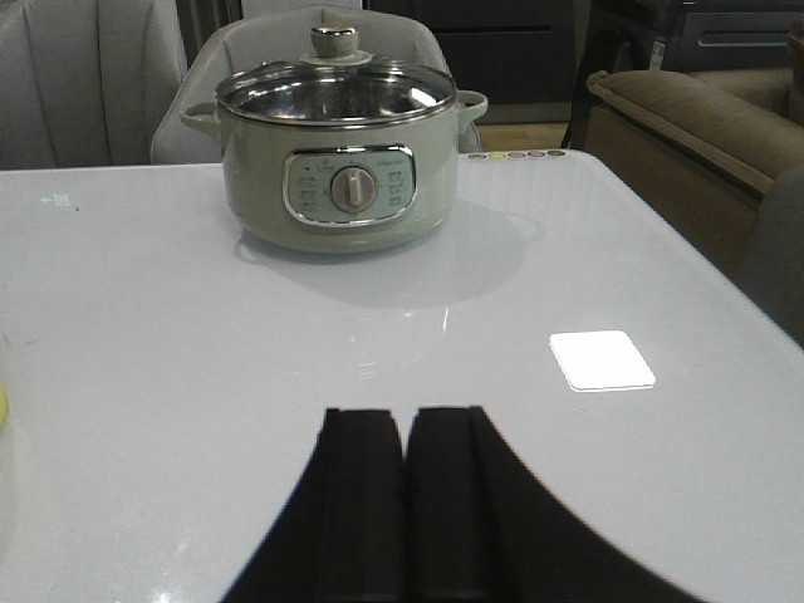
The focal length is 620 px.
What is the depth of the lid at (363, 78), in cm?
63.8
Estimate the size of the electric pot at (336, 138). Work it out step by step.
Actual size ≈ 25.3 cm
Edges: (232, 209), (452, 83)
Size in the image = √((452 − 232)² + (209 − 83)²) = 254 px
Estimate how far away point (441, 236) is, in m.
0.66
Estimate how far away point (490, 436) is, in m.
0.10
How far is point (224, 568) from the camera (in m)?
0.33
